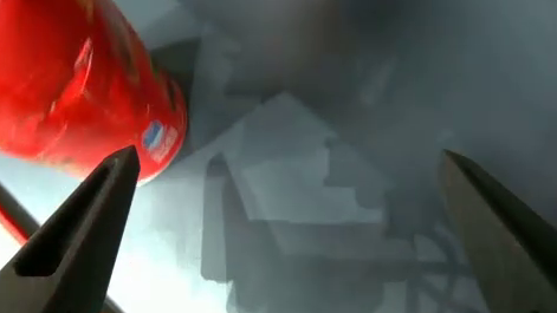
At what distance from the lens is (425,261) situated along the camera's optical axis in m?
0.199

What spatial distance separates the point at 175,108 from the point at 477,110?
0.546 ft

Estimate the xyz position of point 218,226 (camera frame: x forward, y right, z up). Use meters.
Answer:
(0.196, -0.031, -0.036)

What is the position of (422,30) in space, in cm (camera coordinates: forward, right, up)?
(23.4, 8.5, 7.5)

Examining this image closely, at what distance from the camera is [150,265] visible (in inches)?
7.48

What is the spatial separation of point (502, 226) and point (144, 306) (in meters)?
0.162

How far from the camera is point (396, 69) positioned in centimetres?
22.6

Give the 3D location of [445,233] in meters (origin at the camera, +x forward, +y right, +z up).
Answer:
(0.203, 0.087, -0.040)

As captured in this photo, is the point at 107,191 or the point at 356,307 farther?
the point at 356,307

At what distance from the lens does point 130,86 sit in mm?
134

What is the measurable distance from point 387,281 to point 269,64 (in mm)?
133

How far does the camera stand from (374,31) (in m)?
0.232

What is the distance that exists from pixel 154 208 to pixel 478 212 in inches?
5.95

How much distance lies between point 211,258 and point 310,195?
0.060 meters

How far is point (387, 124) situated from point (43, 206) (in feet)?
0.627

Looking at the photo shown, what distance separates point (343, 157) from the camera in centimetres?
21.0

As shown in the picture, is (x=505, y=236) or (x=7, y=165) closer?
(x=505, y=236)

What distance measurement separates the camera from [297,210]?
0.201 m

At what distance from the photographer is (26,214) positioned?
0.197m

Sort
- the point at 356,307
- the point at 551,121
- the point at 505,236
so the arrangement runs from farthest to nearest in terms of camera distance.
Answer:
the point at 551,121
the point at 356,307
the point at 505,236

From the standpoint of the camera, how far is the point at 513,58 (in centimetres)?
23.2

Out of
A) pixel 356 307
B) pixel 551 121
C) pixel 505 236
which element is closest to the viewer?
pixel 505 236

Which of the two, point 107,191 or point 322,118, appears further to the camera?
point 322,118
